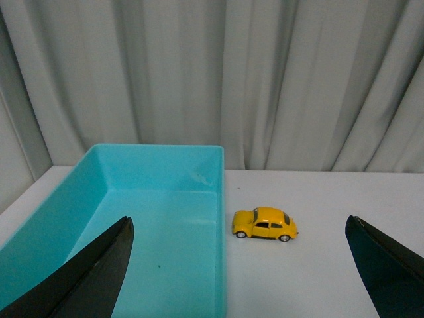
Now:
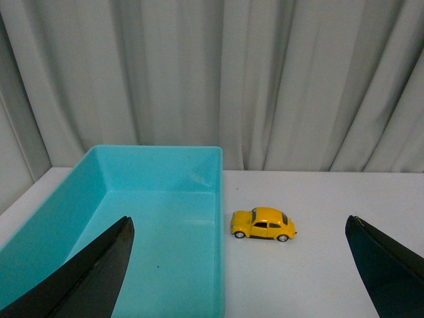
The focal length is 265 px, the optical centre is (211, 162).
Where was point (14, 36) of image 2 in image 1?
[15, 34]
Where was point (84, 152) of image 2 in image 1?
[85, 150]
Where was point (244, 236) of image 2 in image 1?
[245, 236]
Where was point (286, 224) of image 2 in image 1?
[288, 224]
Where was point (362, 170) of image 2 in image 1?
[364, 170]
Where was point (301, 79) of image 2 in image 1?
[303, 78]
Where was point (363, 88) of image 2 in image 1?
[366, 87]
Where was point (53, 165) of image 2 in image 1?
[54, 163]
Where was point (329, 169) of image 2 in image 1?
[331, 169]
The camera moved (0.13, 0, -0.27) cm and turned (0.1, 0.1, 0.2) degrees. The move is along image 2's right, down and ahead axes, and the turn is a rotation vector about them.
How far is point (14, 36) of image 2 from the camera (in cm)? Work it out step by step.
In image 1: (15, 34)
Lens distortion: small
Corrected for the turn = (15, 34) rotated by (-0.1, -0.1, -0.2) degrees = (14, 35)
Parallax in y = 35 - 36 = -1 px, too small to triangulate
Depth by eye: about 43.0 cm
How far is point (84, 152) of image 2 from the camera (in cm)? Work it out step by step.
In image 1: (85, 150)
Lens distortion: small
Corrected for the turn = (85, 150) rotated by (-0.1, -0.1, -0.2) degrees = (84, 151)
Parallax in y = 151 - 152 = -1 px, too small to triangulate
Depth by eye: about 56.3 cm
